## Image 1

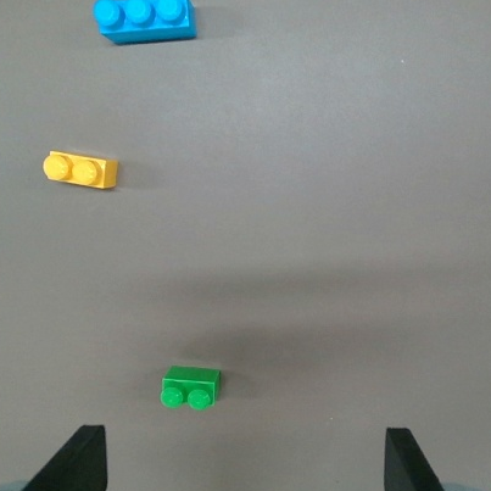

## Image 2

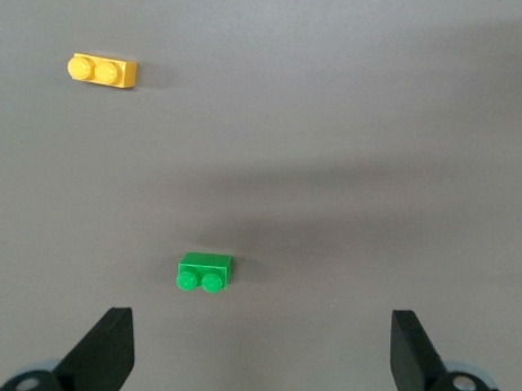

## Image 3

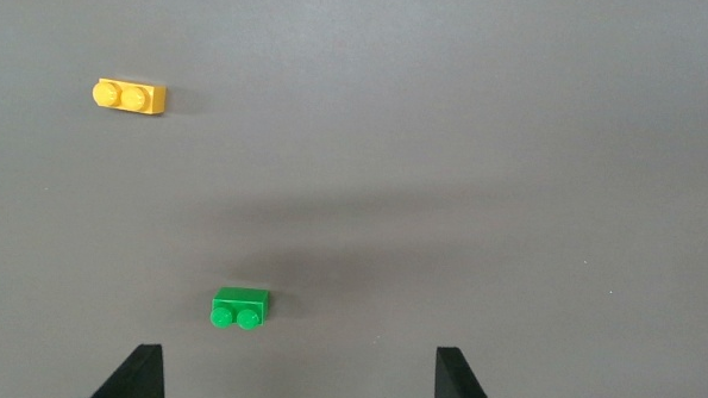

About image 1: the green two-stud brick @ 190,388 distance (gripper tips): 16.1 in
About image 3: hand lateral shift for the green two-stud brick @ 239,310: left by 3.9 in
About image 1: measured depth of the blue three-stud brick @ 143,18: 18.5 in
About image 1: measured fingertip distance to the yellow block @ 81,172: 16.6 in
